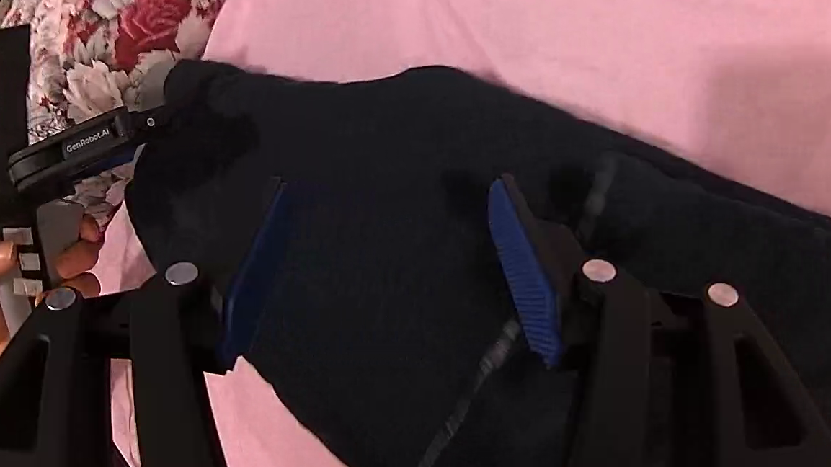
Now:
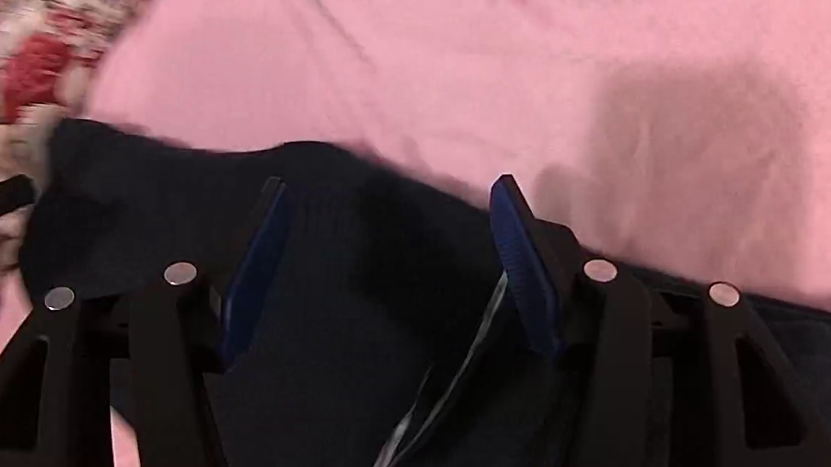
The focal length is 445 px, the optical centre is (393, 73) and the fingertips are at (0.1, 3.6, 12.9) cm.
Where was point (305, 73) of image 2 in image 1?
[426, 10]
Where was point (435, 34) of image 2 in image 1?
out of view
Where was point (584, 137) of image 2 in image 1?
[679, 66]
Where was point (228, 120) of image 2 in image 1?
[352, 54]
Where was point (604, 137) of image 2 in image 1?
[696, 66]
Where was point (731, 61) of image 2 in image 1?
[807, 4]
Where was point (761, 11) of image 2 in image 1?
out of view
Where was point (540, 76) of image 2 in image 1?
[641, 11]
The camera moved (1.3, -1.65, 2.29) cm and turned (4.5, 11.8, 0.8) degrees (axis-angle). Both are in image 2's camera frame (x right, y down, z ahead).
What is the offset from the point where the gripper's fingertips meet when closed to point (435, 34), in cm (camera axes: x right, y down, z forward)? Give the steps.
In image 1: out of view, so can't triangulate
Depth ~ 21.5 cm
Right of the camera = (x - centre x) * depth / focal length = (435 - 393) * 21.5 / 445 = 2.0 cm
Down from the camera = (y - centre y) * depth / focal length = (34 - 73) * 21.5 / 445 = -1.9 cm
Offset = (right, down, depth) - fingertips = (2.0, -1.9, 21.5) - (0.1, 3.6, 12.9) = (1.9, -5.5, 8.6) cm
Between the fingers? no
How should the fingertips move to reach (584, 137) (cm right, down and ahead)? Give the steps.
In image 1: (679, 66)
Lens distortion: too large to triangulate
Depth ~ 16.2 cm
Right of the camera ~ 7.5 cm
Down from the camera ~ 2.5 cm
Offset = (right, down, depth) - fingertips = (7.5, 2.5, 16.2) - (0.1, 3.6, 12.9) = (7.4, -1.1, 3.3) cm
Between the fingers? no
